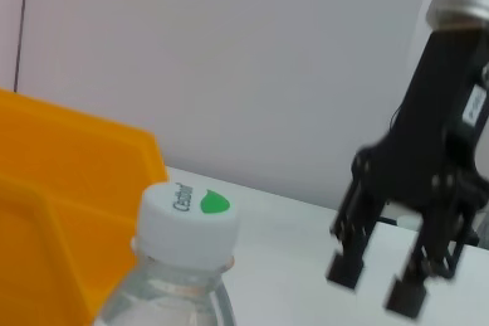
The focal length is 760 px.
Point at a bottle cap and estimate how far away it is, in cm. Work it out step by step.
Location: (187, 228)
Opposite edges: (138, 217), (237, 234)
Size in the image = sqrt((237 - 138)^2 + (234 - 217)^2) = 100 px
True size ≈ 3.0 cm
Distance from the camera = focal length * true size / size in the image = 760 * 3.0 / 100 = 22.8 cm
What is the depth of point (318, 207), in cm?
80.7
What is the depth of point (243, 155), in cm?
84.5
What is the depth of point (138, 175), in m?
0.507
